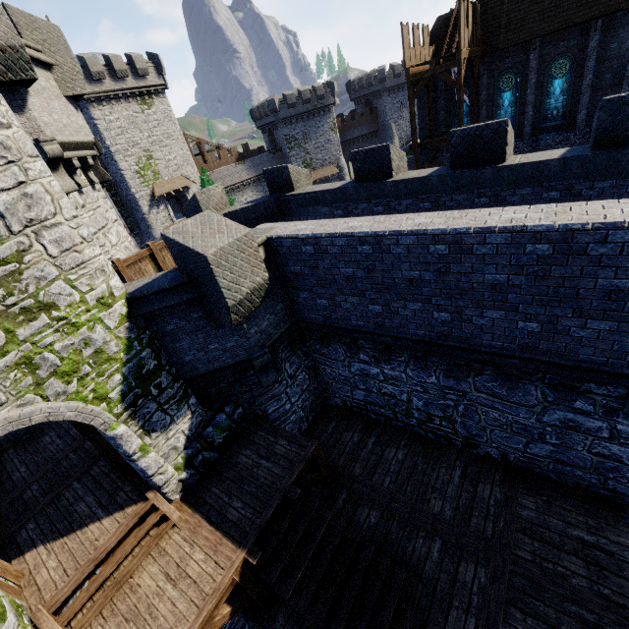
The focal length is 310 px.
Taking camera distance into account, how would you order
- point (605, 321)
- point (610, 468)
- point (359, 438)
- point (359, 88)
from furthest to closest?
point (359, 88)
point (359, 438)
point (610, 468)
point (605, 321)

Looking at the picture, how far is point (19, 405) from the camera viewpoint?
5.50 m

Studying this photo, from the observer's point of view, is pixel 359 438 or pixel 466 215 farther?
pixel 359 438

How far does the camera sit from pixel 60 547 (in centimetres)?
715

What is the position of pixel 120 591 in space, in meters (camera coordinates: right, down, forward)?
(-4.06, 5.79, 6.59)

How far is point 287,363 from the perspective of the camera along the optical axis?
398 inches

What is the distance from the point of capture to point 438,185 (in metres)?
8.87

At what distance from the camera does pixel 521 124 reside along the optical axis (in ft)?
76.5

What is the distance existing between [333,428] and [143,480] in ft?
19.3

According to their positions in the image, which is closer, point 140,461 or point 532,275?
point 532,275

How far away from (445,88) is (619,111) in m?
22.9

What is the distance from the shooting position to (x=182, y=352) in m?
7.80

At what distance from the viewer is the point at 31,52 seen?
883 cm

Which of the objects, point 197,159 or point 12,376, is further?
point 197,159

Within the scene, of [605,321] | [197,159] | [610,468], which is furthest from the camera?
[197,159]

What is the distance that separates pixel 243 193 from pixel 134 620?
5124 cm

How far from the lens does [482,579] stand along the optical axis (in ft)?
22.5

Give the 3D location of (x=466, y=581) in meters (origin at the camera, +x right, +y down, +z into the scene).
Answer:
(3.33, 5.85, 6.89)

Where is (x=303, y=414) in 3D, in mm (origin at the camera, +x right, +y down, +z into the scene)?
(-401, 3539, 11156)

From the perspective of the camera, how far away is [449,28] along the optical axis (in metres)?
22.2

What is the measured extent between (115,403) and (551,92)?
3063 centimetres

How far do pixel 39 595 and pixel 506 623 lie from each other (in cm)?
942

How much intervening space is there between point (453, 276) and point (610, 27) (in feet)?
84.2
